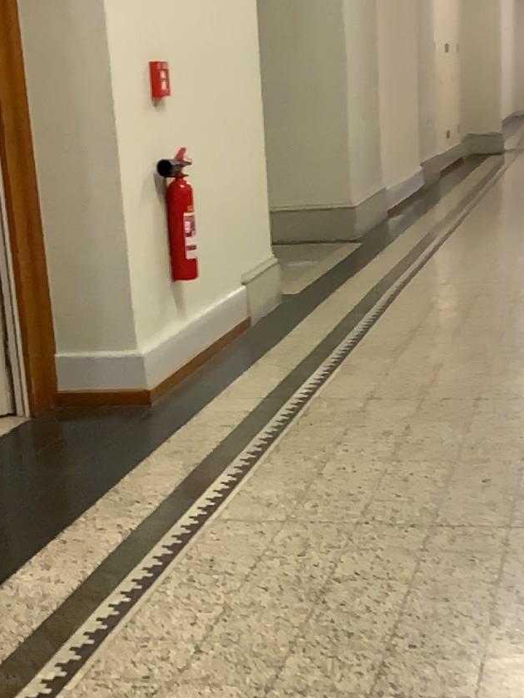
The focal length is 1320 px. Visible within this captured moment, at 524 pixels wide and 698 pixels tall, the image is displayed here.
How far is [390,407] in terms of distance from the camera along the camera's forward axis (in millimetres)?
4716

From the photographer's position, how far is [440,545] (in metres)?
3.33

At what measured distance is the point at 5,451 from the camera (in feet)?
14.8

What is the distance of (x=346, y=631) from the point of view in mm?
2833

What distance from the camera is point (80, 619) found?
298 centimetres

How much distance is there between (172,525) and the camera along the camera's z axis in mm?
3605

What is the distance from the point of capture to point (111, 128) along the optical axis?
16.0 feet

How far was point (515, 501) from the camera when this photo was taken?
362 centimetres

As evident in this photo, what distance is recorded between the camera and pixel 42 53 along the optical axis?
482 centimetres
